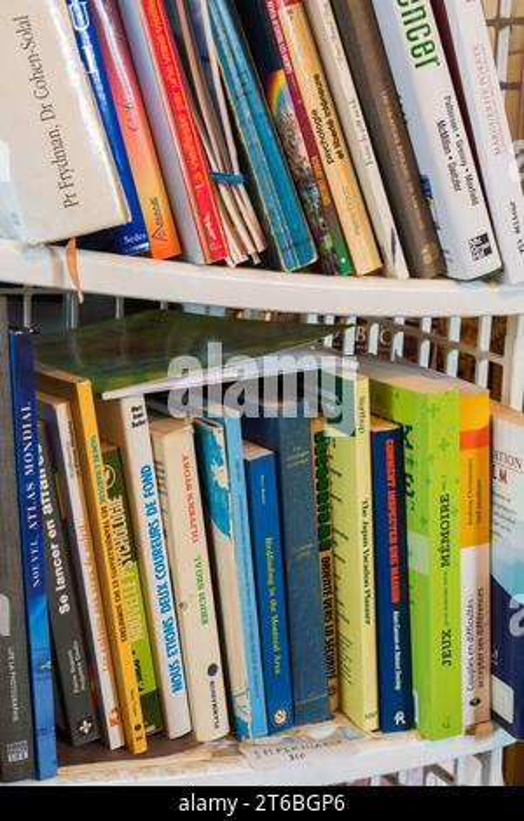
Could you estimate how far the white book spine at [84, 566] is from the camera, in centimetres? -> ~98.0 cm
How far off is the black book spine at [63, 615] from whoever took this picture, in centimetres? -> ~98.1 cm
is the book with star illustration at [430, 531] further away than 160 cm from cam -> No
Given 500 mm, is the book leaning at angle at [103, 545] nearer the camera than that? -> No
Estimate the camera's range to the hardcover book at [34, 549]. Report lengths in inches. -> ~37.6 in
